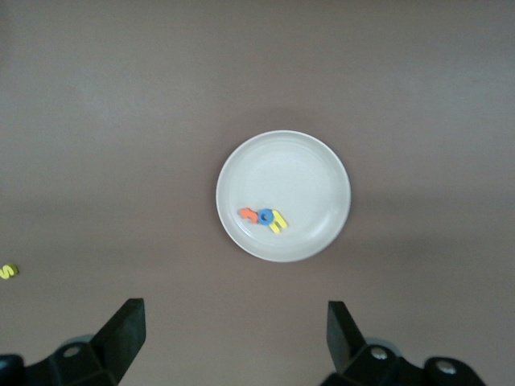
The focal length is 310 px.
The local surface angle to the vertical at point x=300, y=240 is 70 degrees.
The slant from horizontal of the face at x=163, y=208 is 0 degrees.
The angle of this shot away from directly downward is 10 degrees.
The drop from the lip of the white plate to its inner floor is 1.8 centimeters.
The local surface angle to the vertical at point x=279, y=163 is 88 degrees.
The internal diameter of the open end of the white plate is 18.8 centimeters.
